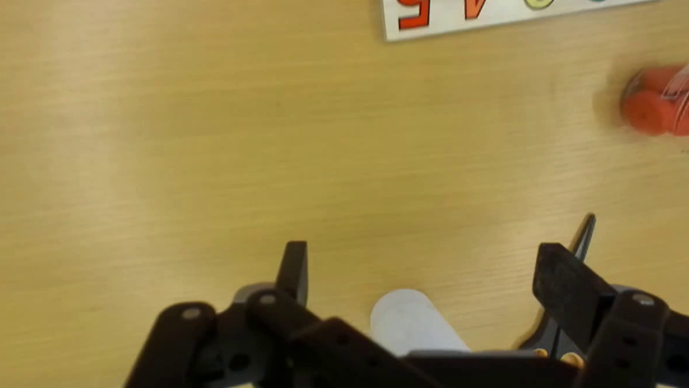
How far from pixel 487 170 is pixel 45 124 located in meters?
0.334

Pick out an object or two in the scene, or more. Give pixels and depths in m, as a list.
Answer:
- white cup (410,323): 0.319 m

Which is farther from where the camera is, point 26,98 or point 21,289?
point 21,289

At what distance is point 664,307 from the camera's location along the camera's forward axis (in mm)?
112

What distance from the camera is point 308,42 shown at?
0.304m

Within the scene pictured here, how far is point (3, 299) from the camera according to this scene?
1.109 ft

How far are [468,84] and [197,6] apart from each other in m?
0.202

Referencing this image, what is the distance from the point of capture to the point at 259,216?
34.1 centimetres

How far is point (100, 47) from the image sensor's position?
29.0 cm

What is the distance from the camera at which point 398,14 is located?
295 mm

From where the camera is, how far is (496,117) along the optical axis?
1.110 ft

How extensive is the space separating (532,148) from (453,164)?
0.221 feet

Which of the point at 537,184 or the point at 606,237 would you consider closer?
the point at 537,184

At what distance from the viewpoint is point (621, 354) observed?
0.286ft

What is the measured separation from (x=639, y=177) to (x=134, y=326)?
1.479 ft

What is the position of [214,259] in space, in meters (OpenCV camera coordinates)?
(-0.106, 0.054, 0.348)

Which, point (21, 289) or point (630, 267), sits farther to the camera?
point (630, 267)

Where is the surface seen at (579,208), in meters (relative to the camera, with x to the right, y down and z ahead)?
(0.205, 0.013, 0.373)
